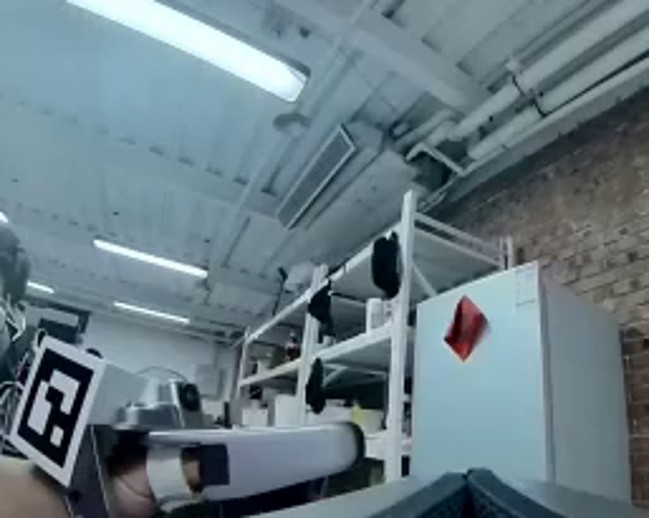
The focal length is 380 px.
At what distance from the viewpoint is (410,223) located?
1466mm

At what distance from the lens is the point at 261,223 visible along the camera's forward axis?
386.6 cm

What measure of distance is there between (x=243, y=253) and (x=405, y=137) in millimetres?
2857

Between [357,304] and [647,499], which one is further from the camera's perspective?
[357,304]

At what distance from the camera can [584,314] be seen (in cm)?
93.8

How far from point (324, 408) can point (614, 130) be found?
1.89 metres

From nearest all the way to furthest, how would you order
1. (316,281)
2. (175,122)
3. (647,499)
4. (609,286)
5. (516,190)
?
(647,499)
(609,286)
(516,190)
(316,281)
(175,122)

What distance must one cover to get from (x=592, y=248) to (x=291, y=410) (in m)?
1.82

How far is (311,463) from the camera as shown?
16.7 centimetres

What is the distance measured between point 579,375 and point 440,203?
5.815 feet

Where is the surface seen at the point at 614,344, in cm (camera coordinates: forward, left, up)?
(99.8, -94.5, -28.4)

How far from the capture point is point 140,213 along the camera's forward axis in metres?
4.11

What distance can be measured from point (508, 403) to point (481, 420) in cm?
10.4

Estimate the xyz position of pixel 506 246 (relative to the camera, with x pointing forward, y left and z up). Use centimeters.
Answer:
(168.5, -85.1, 7.3)

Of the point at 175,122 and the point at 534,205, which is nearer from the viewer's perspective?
the point at 534,205

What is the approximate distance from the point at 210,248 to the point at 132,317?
2279mm

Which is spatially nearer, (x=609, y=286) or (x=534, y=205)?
(x=609, y=286)

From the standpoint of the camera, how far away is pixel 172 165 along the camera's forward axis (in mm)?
3178

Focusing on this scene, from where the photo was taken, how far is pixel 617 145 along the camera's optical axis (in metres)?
1.31

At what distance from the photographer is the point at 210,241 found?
14.618 ft

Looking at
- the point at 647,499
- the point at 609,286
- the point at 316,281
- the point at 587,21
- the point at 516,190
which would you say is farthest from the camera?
the point at 316,281

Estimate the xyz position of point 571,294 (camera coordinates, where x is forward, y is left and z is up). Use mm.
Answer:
(934, -697, -95)

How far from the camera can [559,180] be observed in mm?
1584
